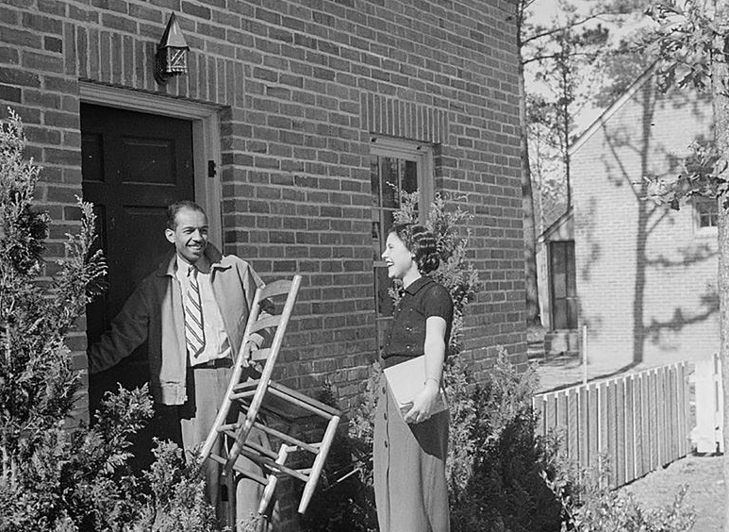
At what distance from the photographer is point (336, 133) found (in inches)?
272

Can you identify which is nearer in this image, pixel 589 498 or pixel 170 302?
pixel 170 302

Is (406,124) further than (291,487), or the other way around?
(406,124)

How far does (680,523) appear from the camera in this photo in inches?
229

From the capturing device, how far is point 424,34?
26.2ft

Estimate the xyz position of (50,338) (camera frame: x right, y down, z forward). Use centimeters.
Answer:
(-118, 27, 379)

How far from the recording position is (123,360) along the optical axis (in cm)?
547

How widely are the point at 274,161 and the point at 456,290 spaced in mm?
1559

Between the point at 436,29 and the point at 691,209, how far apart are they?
17.8 m

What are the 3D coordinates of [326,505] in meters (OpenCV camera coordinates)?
(-0.24, 1.53, 6.46)

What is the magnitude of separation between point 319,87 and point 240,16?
882mm

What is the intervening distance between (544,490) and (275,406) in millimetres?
2734

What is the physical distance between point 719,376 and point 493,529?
5481 mm

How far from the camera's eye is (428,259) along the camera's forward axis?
17.2 ft

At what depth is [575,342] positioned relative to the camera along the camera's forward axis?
2987cm

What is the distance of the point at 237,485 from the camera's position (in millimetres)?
5399

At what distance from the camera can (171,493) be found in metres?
4.21

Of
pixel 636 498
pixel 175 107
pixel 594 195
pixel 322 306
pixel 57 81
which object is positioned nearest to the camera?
pixel 57 81

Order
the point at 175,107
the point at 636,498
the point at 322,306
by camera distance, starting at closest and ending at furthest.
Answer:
the point at 175,107, the point at 322,306, the point at 636,498

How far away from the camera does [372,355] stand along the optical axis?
287 inches

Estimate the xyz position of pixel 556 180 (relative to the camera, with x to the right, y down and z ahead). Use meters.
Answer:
(11.42, -5.07, 59.93)

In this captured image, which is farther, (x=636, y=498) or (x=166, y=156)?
(x=636, y=498)

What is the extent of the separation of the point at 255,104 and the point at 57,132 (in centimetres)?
163
